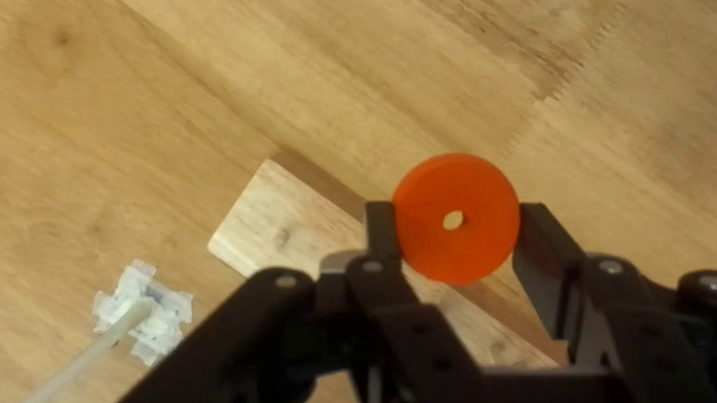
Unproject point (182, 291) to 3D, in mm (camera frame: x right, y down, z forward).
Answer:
(-89, 45, 293)

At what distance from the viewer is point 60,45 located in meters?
0.276

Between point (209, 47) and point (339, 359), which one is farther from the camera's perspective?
point (209, 47)

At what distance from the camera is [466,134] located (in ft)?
0.906

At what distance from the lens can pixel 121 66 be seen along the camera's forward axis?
27.7 centimetres

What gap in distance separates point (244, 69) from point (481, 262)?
0.162m

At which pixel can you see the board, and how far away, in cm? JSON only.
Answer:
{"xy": [280, 222], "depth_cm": 27.4}

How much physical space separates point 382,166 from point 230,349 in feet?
0.618

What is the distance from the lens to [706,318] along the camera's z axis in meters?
0.117

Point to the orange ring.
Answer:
(450, 253)

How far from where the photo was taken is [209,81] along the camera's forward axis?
0.276 m

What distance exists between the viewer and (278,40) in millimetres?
272

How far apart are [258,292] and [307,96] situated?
0.571ft

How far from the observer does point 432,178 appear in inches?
6.46

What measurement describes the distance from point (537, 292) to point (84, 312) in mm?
237

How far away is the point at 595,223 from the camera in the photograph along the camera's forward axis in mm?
280

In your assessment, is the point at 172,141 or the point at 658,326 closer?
the point at 658,326

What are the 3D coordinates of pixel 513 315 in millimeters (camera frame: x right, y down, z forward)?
(75, 55, 287)
